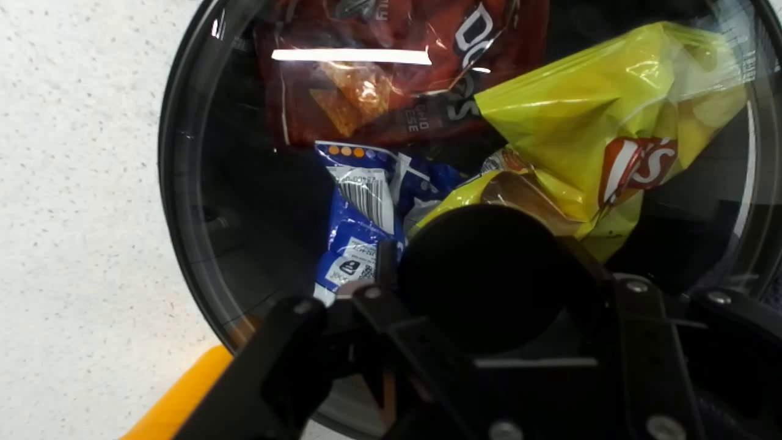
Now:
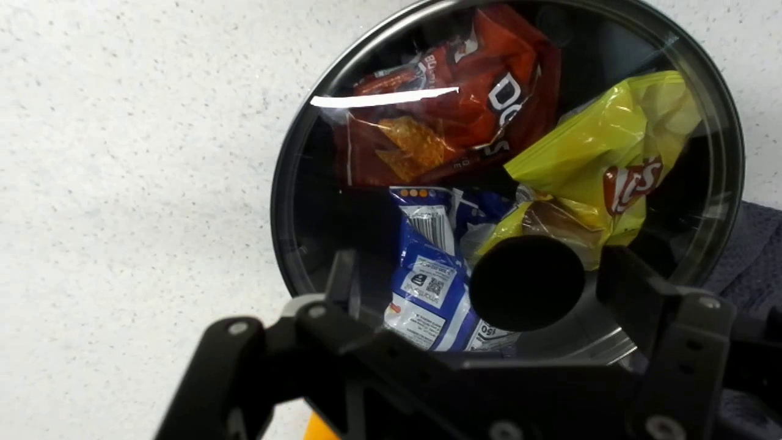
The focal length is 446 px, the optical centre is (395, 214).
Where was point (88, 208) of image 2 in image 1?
out of view
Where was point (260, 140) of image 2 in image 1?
hidden
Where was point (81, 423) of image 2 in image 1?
out of view
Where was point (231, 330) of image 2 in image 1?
on the gripper
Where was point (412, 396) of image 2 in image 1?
on the gripper
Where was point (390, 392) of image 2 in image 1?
on the gripper
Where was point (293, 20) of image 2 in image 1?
out of view
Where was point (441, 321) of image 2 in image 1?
hidden
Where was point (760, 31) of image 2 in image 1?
out of view
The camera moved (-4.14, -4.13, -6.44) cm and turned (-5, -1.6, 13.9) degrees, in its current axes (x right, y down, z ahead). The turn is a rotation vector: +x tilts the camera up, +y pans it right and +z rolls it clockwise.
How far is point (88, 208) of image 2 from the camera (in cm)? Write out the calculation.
Match in image 1: out of view, so can't triangulate
Estimated depth ≈ 33.3 cm
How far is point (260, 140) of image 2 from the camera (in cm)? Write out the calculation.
Match in image 1: hidden, so can't triangulate
Estimated depth ≈ 31.4 cm
